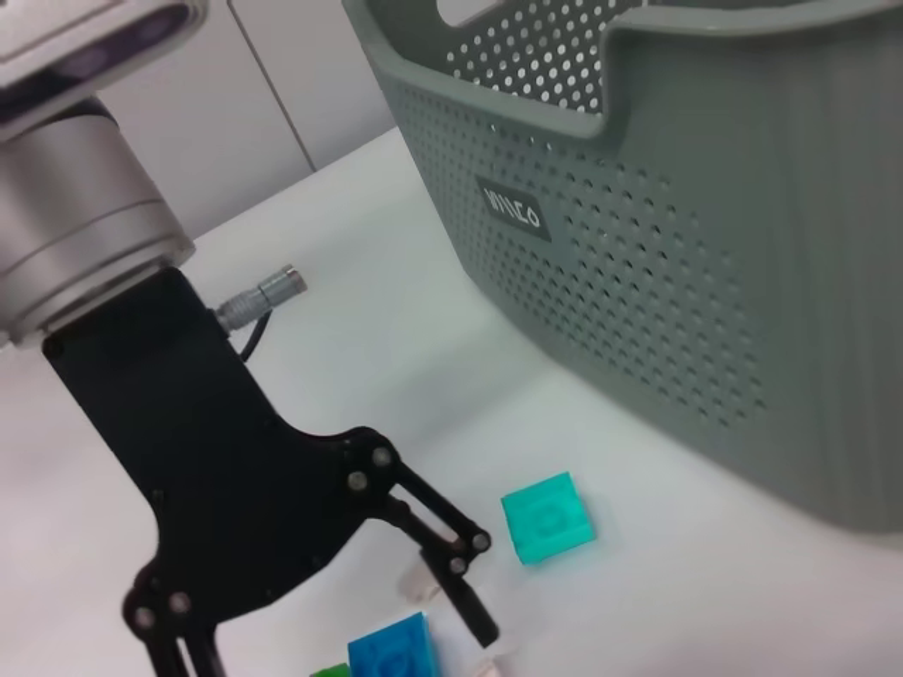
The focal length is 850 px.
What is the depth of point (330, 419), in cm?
47.1
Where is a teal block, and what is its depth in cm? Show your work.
Location: (549, 518)
Opposite edges: (509, 534), (585, 503)
Apparent size = √((585 - 509)² + (534 - 503)²) = 82 px
True size ≈ 3.3 cm
Depth = focal length × true size / apparent size = 850 × 3.3 / 82 = 34.2 cm
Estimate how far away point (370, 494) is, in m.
0.257
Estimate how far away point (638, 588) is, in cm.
31.6
